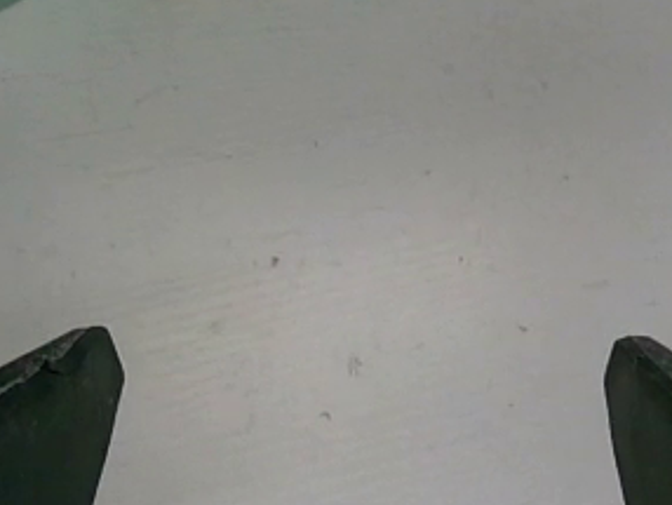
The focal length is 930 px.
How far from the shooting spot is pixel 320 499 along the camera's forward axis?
30.4cm

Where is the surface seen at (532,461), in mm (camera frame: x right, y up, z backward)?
(70, -75, -325)

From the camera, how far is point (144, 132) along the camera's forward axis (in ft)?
1.04

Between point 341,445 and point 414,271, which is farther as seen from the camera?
point 414,271

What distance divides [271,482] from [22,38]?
168 mm

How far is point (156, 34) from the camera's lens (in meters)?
0.33

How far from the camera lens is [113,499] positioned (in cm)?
28.8

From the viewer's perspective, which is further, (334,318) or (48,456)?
(334,318)

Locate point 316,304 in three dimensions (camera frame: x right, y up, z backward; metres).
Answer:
(-0.006, -0.018, -0.318)

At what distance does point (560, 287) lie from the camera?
343 mm

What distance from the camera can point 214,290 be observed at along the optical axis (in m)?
0.31

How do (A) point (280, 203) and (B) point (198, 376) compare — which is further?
(A) point (280, 203)

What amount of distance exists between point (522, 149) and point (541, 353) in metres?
0.08

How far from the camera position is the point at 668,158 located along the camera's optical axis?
36.9 centimetres

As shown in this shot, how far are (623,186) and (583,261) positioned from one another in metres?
0.04

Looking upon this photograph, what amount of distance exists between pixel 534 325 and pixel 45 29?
200 millimetres

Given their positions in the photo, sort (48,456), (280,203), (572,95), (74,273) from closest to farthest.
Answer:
(48,456), (74,273), (280,203), (572,95)

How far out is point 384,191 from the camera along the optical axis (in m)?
0.33

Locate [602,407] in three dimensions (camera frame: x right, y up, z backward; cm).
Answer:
(9.9, -5.8, -33.7)

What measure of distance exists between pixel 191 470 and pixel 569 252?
16.0 cm

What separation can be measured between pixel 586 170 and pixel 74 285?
0.642 feet

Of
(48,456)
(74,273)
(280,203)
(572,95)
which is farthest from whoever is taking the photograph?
(572,95)

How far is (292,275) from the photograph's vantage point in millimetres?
318
